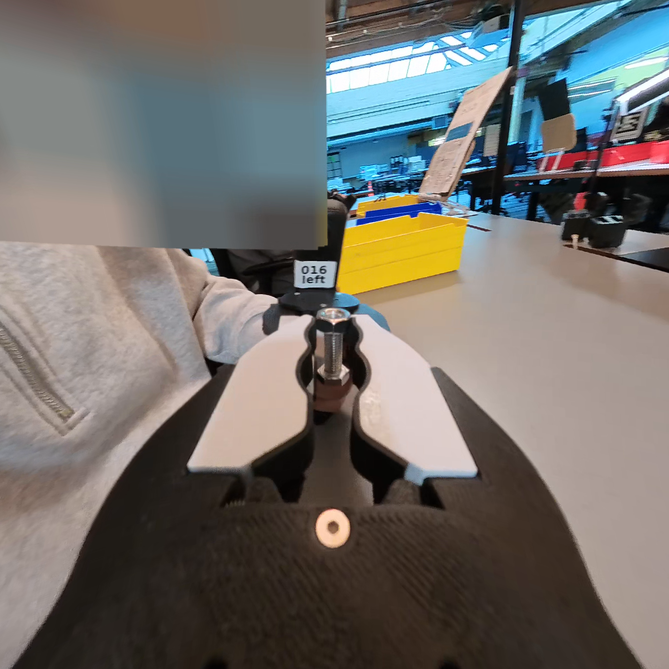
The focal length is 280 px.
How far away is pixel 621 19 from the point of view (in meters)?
4.891

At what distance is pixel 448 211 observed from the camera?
132.9cm

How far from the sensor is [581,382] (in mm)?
279

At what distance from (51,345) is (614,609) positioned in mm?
355

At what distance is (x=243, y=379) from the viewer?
0.089m

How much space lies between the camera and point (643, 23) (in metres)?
4.766

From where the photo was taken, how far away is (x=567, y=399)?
26.4cm

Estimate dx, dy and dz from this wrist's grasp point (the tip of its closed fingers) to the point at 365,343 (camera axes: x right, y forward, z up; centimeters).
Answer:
(1.2, -3.8, -1.1)

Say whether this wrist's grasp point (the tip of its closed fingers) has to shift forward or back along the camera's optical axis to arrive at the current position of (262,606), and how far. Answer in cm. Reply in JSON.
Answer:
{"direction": "back", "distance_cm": 10.4}

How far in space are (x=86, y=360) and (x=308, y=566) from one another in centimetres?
23.4

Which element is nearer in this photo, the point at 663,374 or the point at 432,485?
the point at 432,485

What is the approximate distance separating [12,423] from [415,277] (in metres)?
0.592

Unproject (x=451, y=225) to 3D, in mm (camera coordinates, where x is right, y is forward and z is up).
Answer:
(229, 550, 214)

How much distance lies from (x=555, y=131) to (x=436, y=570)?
317.5 centimetres

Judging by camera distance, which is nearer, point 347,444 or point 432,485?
point 432,485

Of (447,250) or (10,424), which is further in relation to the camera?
(447,250)

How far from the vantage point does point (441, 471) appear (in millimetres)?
65

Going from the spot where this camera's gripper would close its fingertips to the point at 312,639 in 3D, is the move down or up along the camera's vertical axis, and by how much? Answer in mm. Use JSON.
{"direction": "down", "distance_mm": 49}

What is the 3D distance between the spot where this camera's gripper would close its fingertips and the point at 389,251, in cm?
44.7

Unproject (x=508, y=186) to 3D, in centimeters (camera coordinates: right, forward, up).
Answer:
(176.0, 283.8, 149.9)

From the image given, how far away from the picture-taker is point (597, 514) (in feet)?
0.592

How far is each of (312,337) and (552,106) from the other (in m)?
3.102

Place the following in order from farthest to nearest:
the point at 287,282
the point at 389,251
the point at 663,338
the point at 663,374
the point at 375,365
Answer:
the point at 287,282 → the point at 389,251 → the point at 663,338 → the point at 663,374 → the point at 375,365

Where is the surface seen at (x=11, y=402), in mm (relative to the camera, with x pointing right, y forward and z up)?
(-178, 154, -37)

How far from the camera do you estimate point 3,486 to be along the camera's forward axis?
0.478 feet

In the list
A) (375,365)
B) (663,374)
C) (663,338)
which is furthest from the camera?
(663,338)

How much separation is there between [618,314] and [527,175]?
9.044ft
